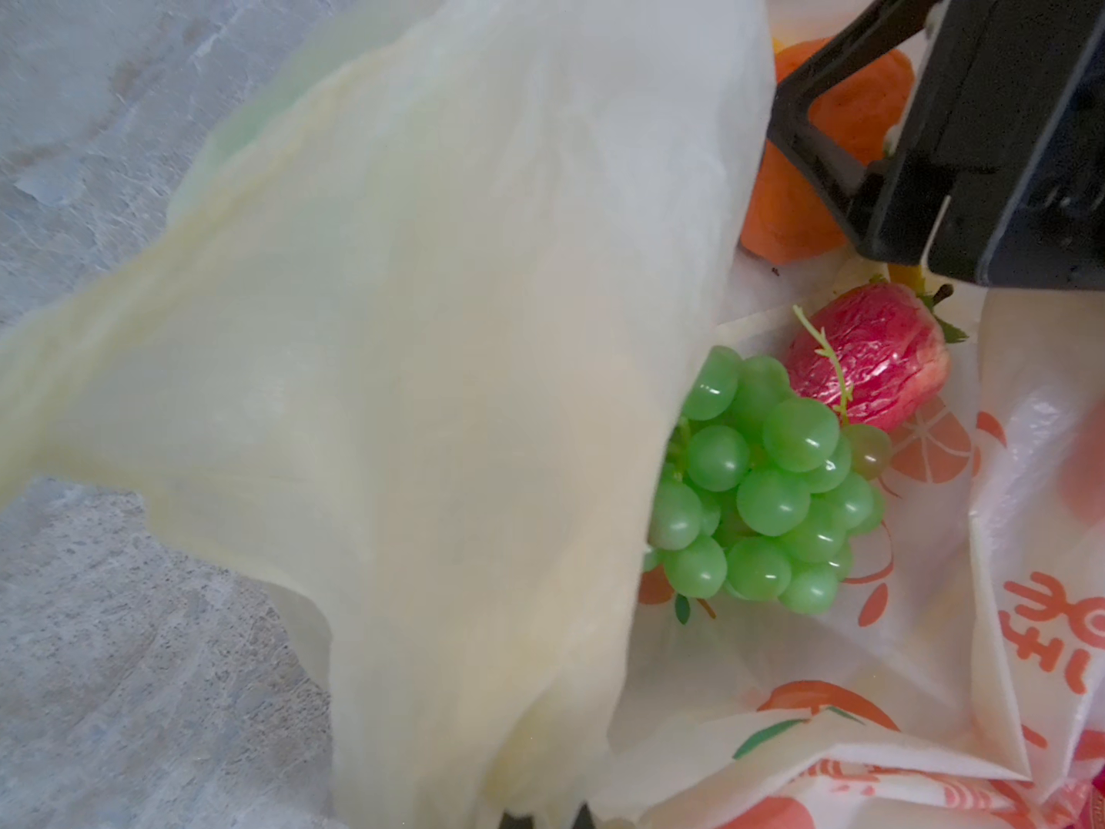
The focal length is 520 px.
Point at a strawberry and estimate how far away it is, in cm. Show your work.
Pixel: (877, 325)
Edges: (825, 307), (916, 409)
Span in pixels = sqrt((916 - 825)^2 + (409 - 307)^2) = 137 px
Physical span: about 4.4 cm
Distance = focal length * physical span / span in pixels = 520 * 4.4 / 137 = 16.7 cm
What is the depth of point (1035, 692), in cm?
13.7
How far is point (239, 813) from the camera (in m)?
0.134
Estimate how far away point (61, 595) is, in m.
0.133
